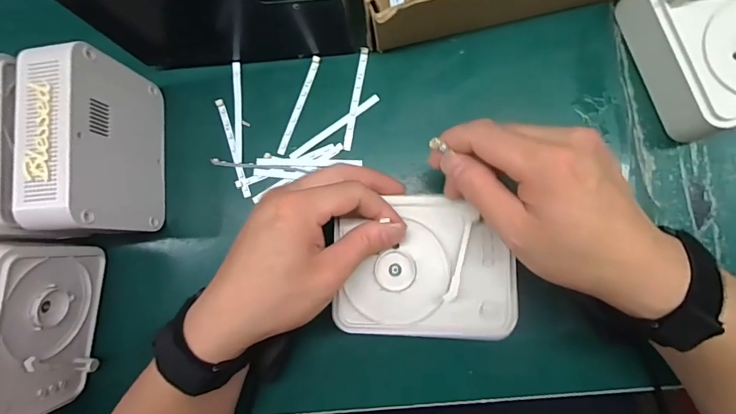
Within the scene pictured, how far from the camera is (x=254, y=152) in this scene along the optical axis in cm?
34.7

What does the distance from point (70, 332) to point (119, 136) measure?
15.9 cm

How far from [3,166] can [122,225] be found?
0.077 metres

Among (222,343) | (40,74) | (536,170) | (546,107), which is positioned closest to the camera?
(536,170)

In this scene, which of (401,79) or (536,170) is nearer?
(536,170)

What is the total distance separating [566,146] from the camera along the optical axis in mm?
207

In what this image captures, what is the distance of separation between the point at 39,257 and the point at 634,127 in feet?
1.473

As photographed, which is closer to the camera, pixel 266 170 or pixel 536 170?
pixel 536 170

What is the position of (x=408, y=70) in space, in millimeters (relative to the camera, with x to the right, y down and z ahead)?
(34, -115, 342)

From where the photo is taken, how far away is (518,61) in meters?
0.330

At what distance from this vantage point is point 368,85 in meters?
0.342

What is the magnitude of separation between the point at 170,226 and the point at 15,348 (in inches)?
5.10

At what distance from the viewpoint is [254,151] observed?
1.139 ft

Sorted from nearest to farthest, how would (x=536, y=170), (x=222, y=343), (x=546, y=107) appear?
(x=536, y=170), (x=222, y=343), (x=546, y=107)

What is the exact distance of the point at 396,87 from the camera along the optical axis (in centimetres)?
34.1

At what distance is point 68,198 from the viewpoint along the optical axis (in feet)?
0.837

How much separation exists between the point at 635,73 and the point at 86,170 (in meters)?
0.410

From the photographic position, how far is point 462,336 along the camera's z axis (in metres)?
0.278

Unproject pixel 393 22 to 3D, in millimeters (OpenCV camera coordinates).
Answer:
(21, -148, 324)

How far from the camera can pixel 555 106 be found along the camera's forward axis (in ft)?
1.064

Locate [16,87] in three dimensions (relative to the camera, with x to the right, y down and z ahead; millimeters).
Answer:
(-230, -78, 265)

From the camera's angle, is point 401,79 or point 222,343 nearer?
point 222,343

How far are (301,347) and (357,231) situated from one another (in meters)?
0.132
